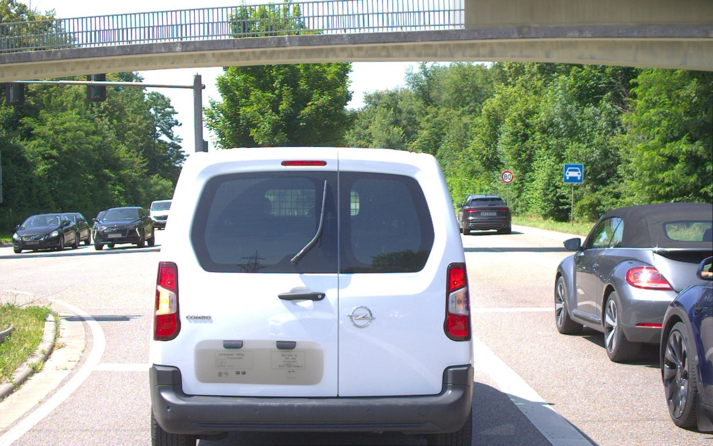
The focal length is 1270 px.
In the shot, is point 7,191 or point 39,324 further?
point 7,191

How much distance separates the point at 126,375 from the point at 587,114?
162 feet

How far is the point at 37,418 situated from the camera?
8.83 meters

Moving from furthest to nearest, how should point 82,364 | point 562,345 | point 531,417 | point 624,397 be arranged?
point 562,345
point 82,364
point 624,397
point 531,417

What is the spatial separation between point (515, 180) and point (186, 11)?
39423 millimetres

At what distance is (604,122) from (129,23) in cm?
2612

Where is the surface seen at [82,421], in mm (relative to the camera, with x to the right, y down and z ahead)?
(-1855, 1374, 8682)

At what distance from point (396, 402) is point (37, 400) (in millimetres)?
4065

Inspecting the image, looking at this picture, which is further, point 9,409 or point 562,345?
point 562,345

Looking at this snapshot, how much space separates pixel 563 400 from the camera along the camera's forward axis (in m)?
9.81

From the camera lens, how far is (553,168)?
6857 cm

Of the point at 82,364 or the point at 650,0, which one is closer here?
the point at 82,364

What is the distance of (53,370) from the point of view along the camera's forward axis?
1131 centimetres

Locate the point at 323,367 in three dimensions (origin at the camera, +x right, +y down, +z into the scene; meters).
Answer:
(-0.16, 0.77, 6.58)

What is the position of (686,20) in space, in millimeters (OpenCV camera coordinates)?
(10727, -6335, 41009)

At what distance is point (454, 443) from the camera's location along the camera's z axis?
6.87 m

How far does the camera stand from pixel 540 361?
39.8 ft

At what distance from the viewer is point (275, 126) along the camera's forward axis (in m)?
47.8

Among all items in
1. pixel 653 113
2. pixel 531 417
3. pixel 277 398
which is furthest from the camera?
pixel 653 113

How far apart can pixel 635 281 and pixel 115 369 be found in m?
4.76

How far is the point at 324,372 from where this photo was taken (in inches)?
260

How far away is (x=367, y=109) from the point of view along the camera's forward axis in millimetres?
49828

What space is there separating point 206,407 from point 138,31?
33.5 m
